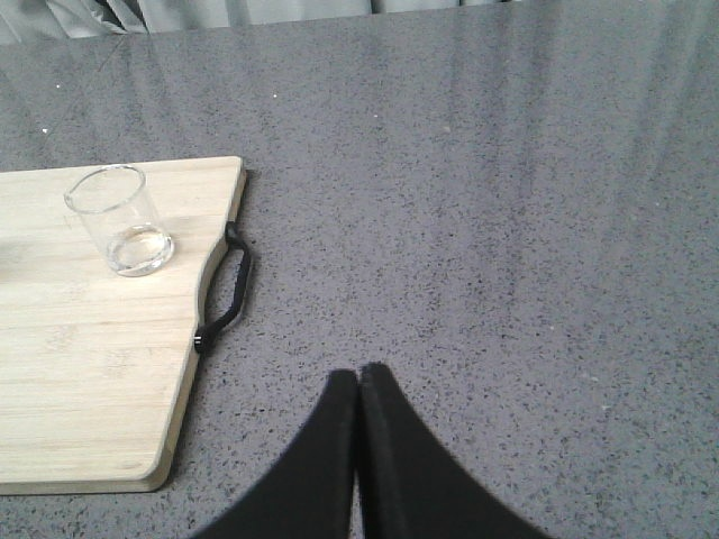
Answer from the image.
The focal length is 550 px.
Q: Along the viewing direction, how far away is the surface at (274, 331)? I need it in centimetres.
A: ~35.4 centimetres.
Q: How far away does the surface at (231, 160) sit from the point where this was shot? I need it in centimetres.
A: ~46.6 centimetres.
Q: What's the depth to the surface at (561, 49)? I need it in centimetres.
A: ~59.2 centimetres.
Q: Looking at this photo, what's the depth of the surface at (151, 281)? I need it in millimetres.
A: ~373 millimetres.
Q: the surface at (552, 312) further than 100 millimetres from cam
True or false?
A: True.
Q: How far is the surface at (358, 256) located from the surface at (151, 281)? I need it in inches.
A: ~5.6 inches.
